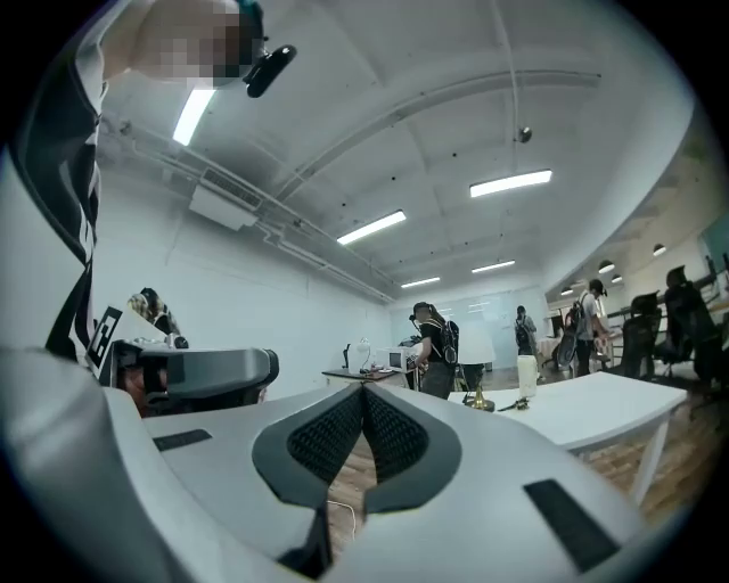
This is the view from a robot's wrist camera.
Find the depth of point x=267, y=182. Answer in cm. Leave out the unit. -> 211
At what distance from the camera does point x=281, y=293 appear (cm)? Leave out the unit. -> 301
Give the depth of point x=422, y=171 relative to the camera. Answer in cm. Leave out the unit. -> 231
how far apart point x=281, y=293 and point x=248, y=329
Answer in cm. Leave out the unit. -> 90
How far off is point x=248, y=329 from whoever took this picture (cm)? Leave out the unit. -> 239
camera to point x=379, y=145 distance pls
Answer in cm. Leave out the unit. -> 191
